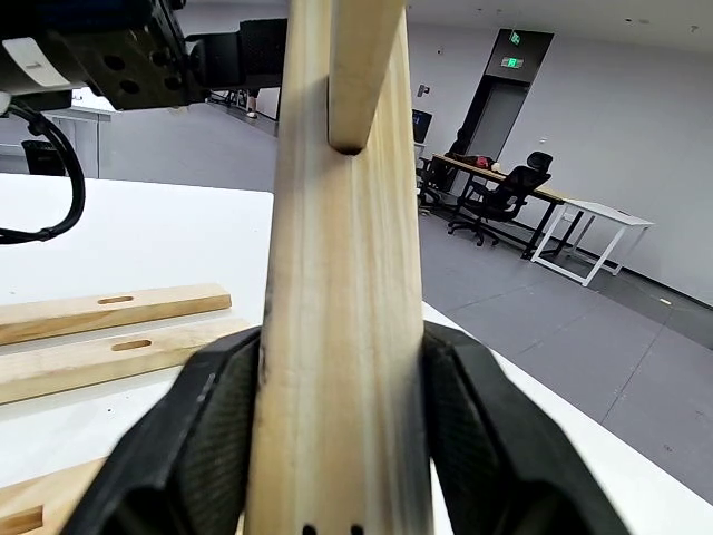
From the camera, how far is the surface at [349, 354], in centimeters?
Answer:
Approximately 8.0 centimeters.
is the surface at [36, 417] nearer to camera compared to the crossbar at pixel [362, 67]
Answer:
no
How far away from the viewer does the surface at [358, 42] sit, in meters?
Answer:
It's 0.065 meters away.
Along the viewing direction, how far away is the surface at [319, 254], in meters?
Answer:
Depth: 0.088 meters.
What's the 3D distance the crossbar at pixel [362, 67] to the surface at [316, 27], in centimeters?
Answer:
5.6 centimeters or so.
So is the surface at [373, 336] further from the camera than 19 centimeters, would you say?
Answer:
no
